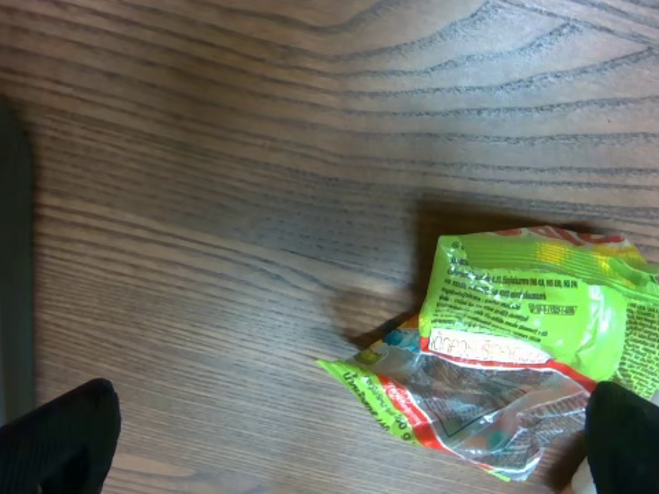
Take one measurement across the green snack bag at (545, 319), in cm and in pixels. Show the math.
Real size ≈ 12.6 cm
Edges: (421, 443), (625, 240)
Size in pixels = √((625 - 421)² + (443 - 240)²) = 288 px
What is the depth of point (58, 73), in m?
0.189
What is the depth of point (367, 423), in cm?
25.7
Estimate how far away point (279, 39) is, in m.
0.178
